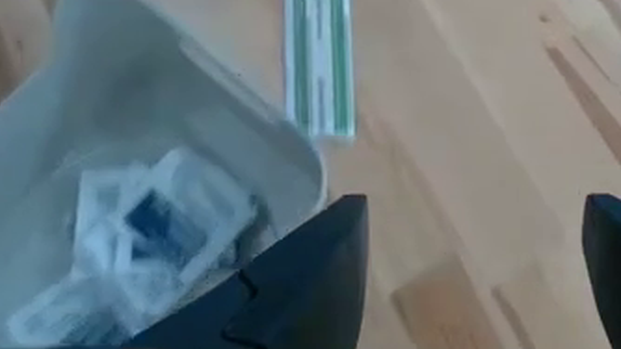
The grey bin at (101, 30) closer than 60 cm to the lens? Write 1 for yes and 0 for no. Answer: 1
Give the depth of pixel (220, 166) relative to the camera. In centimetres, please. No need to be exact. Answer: 31 cm
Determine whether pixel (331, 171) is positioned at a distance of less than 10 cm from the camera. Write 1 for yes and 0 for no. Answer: 0
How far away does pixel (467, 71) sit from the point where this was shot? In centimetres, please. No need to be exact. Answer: 31 cm
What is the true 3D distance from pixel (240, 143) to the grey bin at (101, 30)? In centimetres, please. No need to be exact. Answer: 8 cm
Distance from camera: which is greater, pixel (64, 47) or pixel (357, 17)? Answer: Pixel (357, 17)
